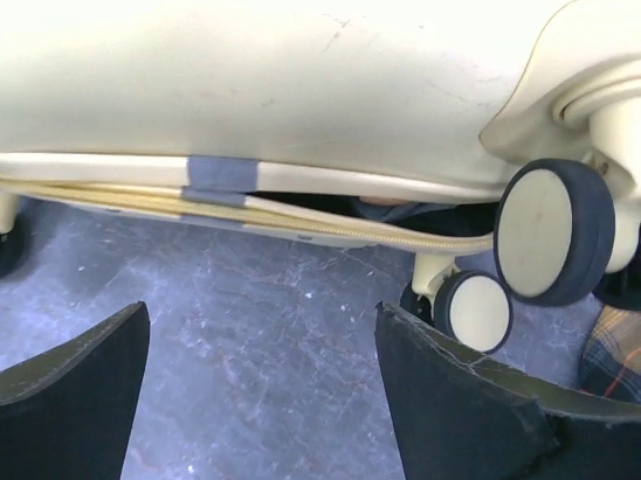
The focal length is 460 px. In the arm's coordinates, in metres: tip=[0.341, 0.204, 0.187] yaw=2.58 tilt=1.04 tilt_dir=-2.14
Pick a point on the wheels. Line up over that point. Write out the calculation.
Wheels: at (550, 232)
Spot straight below the gripper: (255, 319)
Offset right in the image ≈ 0.098 m
Offset up in the image ≈ 0.026 m
Image right, in the arm's axes = (cos(yaw), sin(yaw)) = (cos(2.58), sin(2.58)) = (-0.846, 0.533)
Image up, in the arm's axes = (-sin(yaw), cos(yaw)) = (-0.533, -0.846)
Move = offset right * image right + offset up * image up = 0.098 * (-0.846, 0.533) + 0.026 * (-0.533, -0.846) = (-0.097, 0.030) m
New position = tip + move = (0.341, 0.204) + (-0.097, 0.030) = (0.244, 0.234) m
Length of the move = sqrt((-0.097)^2 + 0.030^2) = 0.102 m
Lined up already (within 0.02 m)? 0.102 >= 0.02, so no
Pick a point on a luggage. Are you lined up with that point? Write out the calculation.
Luggage: at (243, 82)
Spot straight below the gripper: (255, 319)
Offset right in the image ≈ -0.006 m
Offset up in the image ≈ 0.068 m
Image right, in the arm's axes = (cos(yaw), sin(yaw)) = (cos(2.58), sin(2.58)) = (-0.846, 0.533)
Image up, in the arm's axes = (-sin(yaw), cos(yaw)) = (-0.533, -0.846)
Move = offset right * image right + offset up * image up = -0.006 * (-0.846, 0.533) + 0.068 * (-0.533, -0.846) = (-0.031, -0.061) m
New position = tip + move = (0.341, 0.204) + (-0.031, -0.061) = (0.310, 0.143) m
Length of the move = sqrt((-0.031)^2 + (-0.061)^2) = 0.068 m
Lined up (within 0.02 m)? 0.068 >= 0.02, so no
